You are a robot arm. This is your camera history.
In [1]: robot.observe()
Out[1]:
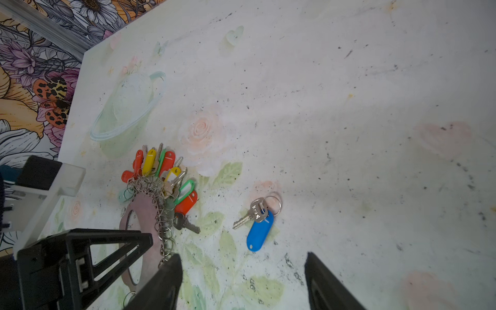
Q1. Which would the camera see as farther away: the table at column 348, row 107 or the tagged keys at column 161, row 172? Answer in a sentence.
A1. Out of the table at column 348, row 107 and the tagged keys at column 161, row 172, the one further from the camera is the tagged keys.

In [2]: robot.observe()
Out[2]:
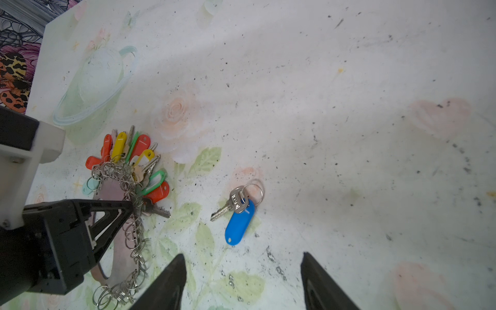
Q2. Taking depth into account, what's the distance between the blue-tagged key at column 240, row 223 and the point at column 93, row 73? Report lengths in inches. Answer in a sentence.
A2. distance from the blue-tagged key at column 240, row 223 to the point at column 93, row 73 is roughly 16.8 inches

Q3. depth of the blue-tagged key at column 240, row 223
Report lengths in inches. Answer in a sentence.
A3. Measured from the camera, the blue-tagged key at column 240, row 223 is 7.2 inches away.

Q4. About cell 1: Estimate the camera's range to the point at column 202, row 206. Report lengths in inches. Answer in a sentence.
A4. The depth of the point at column 202, row 206 is 10.0 inches.

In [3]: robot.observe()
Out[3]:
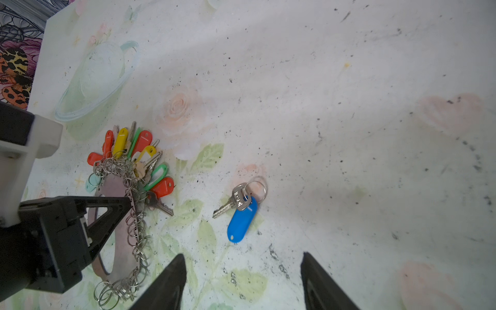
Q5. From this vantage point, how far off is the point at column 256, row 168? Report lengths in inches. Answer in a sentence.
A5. The point at column 256, row 168 is at a depth of 7.5 inches.

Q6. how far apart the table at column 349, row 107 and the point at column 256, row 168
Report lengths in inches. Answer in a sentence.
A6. The 3D distance between the table at column 349, row 107 and the point at column 256, row 168 comes to 4.1 inches.

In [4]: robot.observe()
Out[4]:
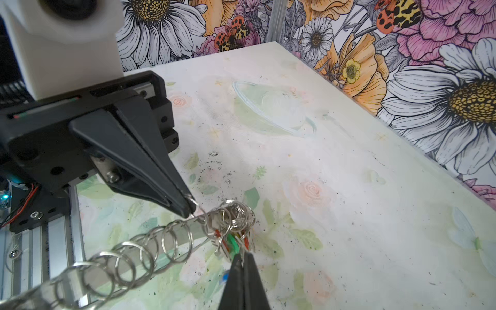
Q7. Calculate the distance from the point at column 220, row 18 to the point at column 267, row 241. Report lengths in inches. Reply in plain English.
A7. Straight-line distance, the point at column 220, row 18 to the point at column 267, row 241: 26.2 inches.

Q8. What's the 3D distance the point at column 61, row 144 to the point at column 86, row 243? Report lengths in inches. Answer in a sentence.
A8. The 3D distance between the point at column 61, row 144 and the point at column 86, row 243 comes to 9.5 inches.

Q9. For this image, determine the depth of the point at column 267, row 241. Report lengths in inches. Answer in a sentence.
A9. Looking through the camera, the point at column 267, row 241 is about 11.4 inches away.

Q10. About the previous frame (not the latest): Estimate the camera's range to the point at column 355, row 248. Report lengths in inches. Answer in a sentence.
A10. From the lens, the point at column 355, row 248 is about 5.8 inches away.

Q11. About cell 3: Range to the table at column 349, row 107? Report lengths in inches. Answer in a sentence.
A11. The depth of the table at column 349, row 107 is 6.4 inches.

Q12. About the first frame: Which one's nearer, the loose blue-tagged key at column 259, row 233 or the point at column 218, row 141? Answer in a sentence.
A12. Of the point at column 218, row 141 and the loose blue-tagged key at column 259, row 233, the one nearer the lens is the loose blue-tagged key at column 259, row 233.

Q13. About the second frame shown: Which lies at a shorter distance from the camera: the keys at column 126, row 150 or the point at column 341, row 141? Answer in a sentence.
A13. Looking at the keys at column 126, row 150 and the point at column 341, row 141, the camera sits closer to the point at column 341, row 141.

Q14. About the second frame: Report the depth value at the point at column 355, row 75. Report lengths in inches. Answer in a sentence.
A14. The distance between the lens and the point at column 355, row 75 is 6.6 inches.

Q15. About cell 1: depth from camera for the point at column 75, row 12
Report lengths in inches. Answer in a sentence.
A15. Along the camera's viewing axis, the point at column 75, row 12 is 19.8 inches out.

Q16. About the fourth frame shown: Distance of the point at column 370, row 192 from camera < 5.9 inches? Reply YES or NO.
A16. NO

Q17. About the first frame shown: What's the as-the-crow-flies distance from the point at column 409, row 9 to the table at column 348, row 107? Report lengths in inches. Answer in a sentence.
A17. The real-world distance between the point at column 409, row 9 and the table at column 348, row 107 is approximately 4.4 inches.

